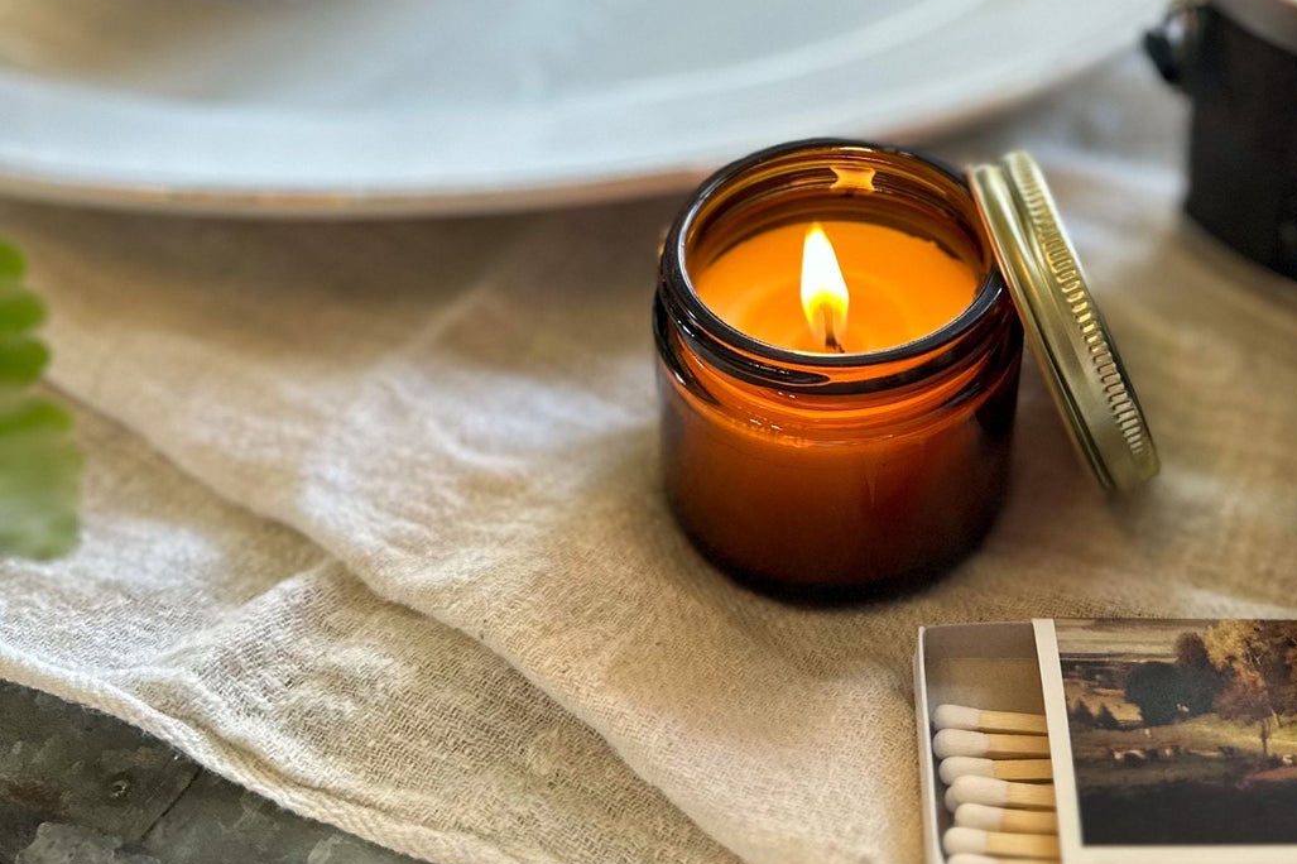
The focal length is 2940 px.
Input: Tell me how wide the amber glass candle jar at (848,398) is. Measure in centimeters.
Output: Approximately 5.4 cm
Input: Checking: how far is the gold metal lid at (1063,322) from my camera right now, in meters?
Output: Approximately 0.447 m
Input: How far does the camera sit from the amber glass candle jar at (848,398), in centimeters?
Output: Approximately 43.0 cm
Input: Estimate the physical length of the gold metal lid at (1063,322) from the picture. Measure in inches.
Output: Approximately 2.1 in
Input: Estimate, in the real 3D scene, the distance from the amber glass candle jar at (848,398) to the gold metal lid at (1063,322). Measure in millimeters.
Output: Approximately 38 mm
